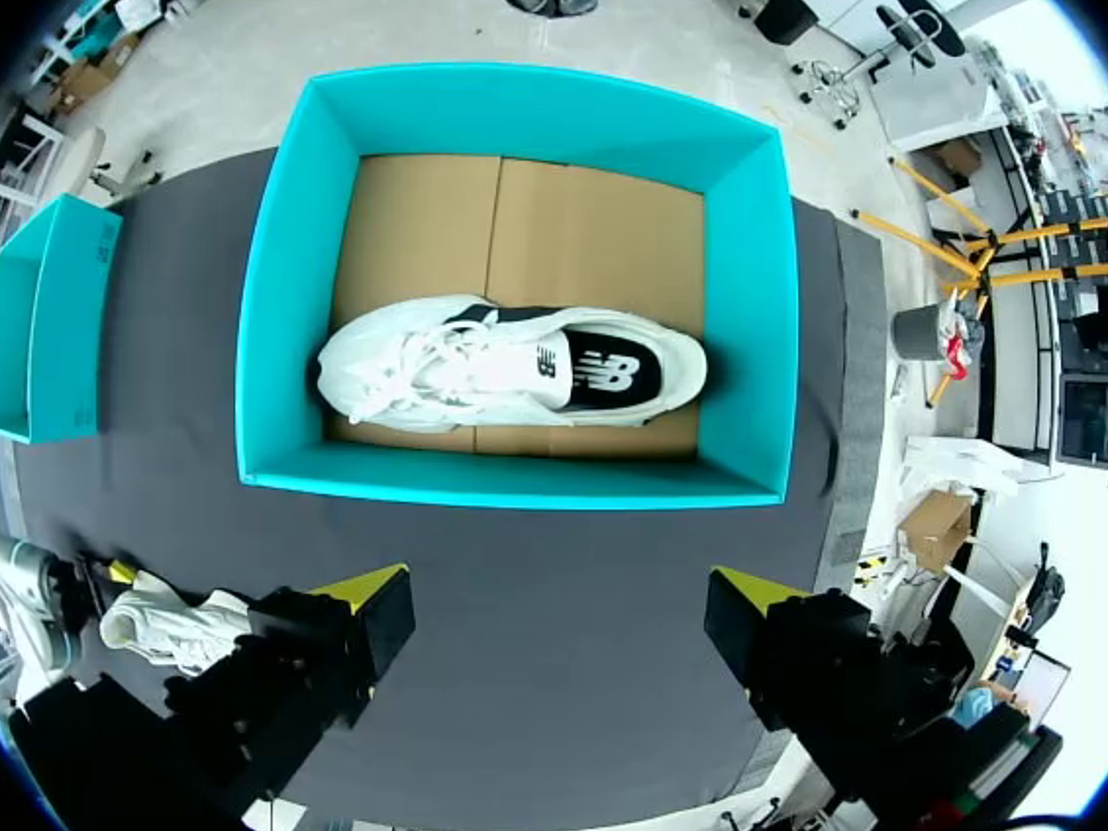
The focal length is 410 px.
Prompt: If the black insole and the shoe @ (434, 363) swapped places, would the black insole end up farther right in the picture?
1: yes 2: no
Response: 2

Prompt: If I nudge the shoe away from the black insole, which way does it travel in the photo, left or right?
1: left 2: right
Response: 1

